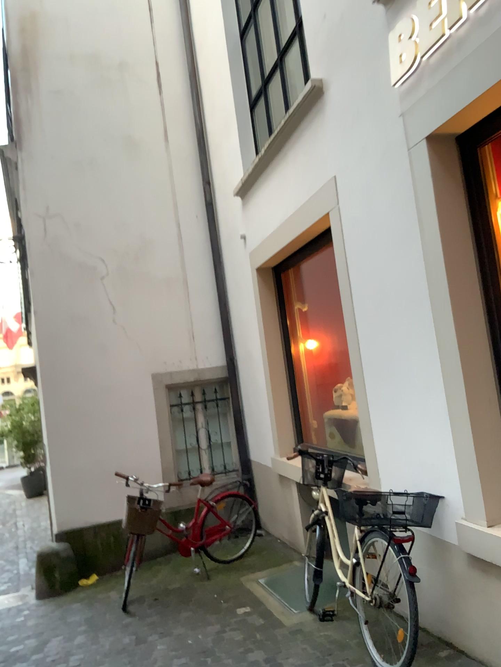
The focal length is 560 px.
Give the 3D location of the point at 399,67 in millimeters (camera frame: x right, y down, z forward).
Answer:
(791, -1367, 2941)

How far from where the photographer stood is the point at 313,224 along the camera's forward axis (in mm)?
4203

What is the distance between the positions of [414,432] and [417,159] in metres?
1.49

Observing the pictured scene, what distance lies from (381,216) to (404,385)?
1.00 meters

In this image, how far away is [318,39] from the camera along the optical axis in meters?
3.77

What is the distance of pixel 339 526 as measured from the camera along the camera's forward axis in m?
3.50

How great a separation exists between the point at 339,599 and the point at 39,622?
256 cm

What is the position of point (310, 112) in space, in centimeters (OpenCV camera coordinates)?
(45, -158, 409)

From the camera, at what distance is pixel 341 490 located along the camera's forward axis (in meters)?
3.39

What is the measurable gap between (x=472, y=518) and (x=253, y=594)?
232cm

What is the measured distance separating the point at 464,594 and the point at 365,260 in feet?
6.38

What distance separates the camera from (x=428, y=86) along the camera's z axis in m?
2.71

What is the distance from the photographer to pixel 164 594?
15.9 ft

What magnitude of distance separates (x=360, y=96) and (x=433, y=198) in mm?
964

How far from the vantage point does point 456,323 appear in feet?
9.07

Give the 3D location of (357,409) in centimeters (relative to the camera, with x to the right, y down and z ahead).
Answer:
(73, 56, 375)

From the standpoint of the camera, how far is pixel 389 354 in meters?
3.35

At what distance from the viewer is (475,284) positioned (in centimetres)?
278
